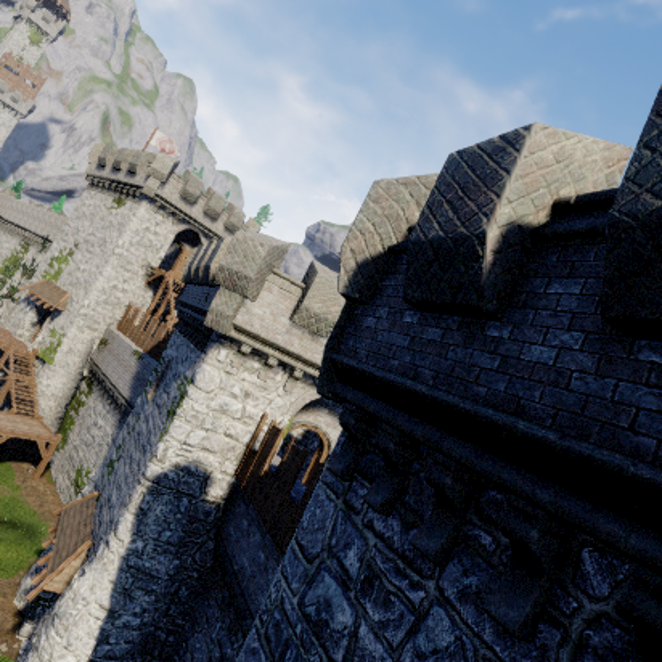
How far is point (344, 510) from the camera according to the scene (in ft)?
20.7

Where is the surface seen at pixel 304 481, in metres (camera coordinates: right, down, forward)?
(-0.96, 5.46, 19.62)

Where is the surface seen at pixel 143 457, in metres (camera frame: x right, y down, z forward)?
(-6.21, 4.11, 17.70)

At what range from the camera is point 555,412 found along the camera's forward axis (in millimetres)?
3692

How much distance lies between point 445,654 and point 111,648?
1525cm

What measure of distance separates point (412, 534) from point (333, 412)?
46.4ft

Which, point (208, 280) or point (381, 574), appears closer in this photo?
point (381, 574)

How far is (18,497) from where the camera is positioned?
3110 cm

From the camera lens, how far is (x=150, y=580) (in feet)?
53.8

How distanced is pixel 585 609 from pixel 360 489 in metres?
3.03

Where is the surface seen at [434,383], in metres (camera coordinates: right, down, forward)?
(1.01, 0.49, 5.03)

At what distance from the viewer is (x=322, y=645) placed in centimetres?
562

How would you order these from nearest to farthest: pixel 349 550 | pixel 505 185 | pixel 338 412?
pixel 505 185 < pixel 349 550 < pixel 338 412

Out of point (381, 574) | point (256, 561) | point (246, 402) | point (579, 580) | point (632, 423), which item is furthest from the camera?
point (246, 402)

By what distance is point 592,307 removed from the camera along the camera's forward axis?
3.78 m

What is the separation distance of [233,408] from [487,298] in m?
13.7

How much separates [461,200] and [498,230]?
0.72 m

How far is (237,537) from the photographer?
15.5 meters

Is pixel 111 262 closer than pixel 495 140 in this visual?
No

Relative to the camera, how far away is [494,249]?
446 cm

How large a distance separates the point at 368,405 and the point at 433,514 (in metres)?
1.52

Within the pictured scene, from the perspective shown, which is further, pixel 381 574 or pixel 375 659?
pixel 381 574

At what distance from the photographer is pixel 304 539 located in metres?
6.81
